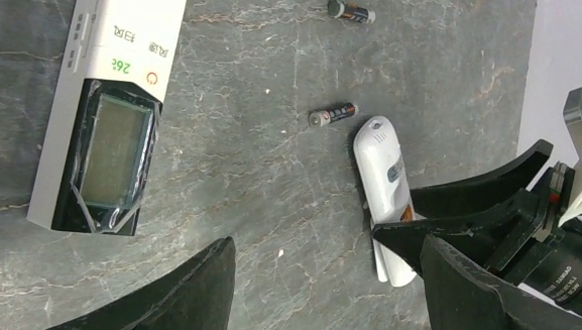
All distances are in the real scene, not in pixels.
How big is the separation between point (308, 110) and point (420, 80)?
16.0cm

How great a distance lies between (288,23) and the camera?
25.2 cm

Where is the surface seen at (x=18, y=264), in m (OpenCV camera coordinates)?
(-0.096, 0.036, 0.160)

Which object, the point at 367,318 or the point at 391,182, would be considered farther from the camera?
the point at 367,318

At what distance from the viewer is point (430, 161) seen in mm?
420

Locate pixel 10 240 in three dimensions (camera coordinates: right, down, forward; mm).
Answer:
(-96, 27, 158)

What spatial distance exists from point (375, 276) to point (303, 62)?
0.19 m

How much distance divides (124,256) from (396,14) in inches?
10.50

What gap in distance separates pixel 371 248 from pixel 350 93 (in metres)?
0.13

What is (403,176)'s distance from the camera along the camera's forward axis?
33.0 cm

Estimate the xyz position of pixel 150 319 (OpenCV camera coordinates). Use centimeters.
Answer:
(-2.6, 2.9, 8.3)

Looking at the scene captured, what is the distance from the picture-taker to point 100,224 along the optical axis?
0.15 m

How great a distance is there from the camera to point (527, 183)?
0.29 meters

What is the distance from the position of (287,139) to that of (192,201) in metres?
0.07

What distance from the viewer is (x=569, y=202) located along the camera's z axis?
233 mm

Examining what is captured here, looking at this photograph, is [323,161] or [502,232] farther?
[323,161]

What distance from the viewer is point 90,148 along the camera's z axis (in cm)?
15.0

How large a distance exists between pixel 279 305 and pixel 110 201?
0.15 m

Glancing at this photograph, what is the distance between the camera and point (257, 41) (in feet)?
0.77

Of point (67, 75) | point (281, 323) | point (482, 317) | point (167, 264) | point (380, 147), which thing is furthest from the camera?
point (380, 147)

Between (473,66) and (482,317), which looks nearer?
(482,317)

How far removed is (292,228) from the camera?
10.68 inches

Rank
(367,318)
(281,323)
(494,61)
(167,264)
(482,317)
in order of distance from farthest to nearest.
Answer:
1. (494,61)
2. (367,318)
3. (281,323)
4. (167,264)
5. (482,317)
